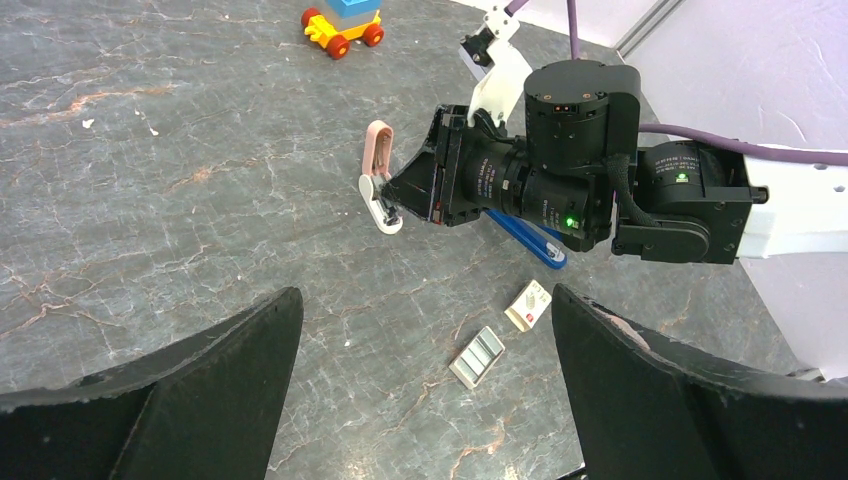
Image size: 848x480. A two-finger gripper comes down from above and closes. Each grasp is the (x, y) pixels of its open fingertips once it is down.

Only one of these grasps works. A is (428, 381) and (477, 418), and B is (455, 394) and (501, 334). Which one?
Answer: B

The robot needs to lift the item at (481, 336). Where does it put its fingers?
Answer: [[450, 329], [504, 382]]

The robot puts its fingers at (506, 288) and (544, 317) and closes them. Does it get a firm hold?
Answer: Yes

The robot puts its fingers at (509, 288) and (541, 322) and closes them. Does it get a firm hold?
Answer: Yes

